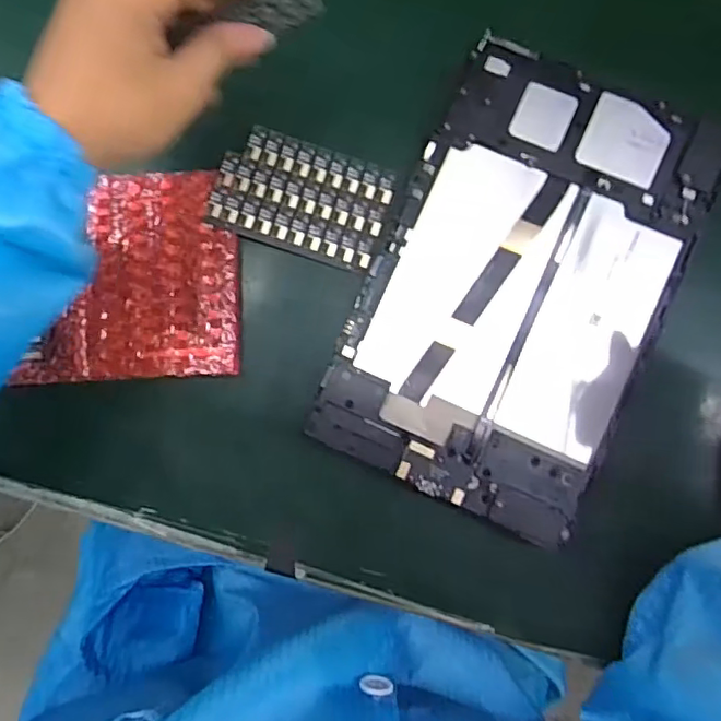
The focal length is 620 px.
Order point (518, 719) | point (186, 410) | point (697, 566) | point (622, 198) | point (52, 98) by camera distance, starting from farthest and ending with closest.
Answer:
point (518, 719), point (186, 410), point (622, 198), point (697, 566), point (52, 98)

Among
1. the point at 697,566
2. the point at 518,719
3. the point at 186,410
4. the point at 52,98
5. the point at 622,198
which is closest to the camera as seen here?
the point at 52,98

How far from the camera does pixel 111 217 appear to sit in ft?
1.173

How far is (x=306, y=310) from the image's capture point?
1.186 feet

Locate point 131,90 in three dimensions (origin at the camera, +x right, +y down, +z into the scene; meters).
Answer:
(-0.097, -0.114, 0.255)

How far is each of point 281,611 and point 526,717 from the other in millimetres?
175

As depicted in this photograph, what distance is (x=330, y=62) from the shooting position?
0.445 m

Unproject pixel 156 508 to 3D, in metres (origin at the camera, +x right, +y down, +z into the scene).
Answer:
(-0.118, 0.085, 0.358)

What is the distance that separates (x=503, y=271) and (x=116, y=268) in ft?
0.723

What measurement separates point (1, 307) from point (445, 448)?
0.723 ft

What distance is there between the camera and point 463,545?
33.4 cm

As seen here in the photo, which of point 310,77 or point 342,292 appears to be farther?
point 310,77

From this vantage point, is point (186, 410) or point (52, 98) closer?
point (52, 98)

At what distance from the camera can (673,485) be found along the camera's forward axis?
1.251ft

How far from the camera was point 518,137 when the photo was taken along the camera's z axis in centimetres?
33.7

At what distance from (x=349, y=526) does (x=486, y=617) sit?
0.287 feet

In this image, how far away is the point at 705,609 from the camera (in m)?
0.286

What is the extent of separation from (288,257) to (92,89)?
0.141 meters

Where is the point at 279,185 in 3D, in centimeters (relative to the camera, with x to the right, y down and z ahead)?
(-4.8, -10.3, 36.0)

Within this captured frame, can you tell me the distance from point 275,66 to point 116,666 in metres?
0.441

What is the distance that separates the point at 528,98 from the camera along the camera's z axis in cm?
33.8

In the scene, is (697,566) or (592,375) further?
(592,375)

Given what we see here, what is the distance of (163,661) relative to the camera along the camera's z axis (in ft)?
1.434
